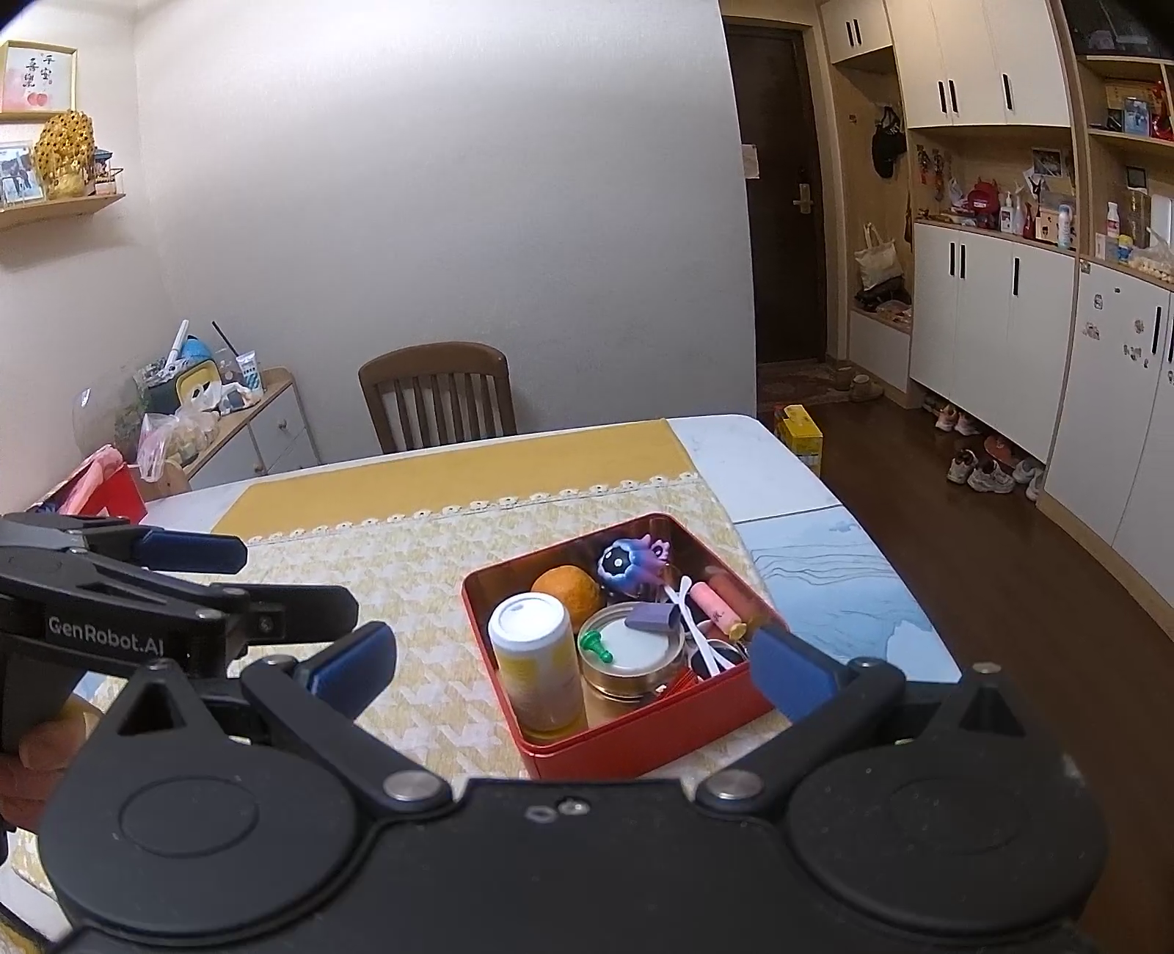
Vertically in the image, from the red box near x=687, y=720 to the blue-purple round toy: up or down? -> Up
is the blue-purple round toy more than 3 cm across -> Yes
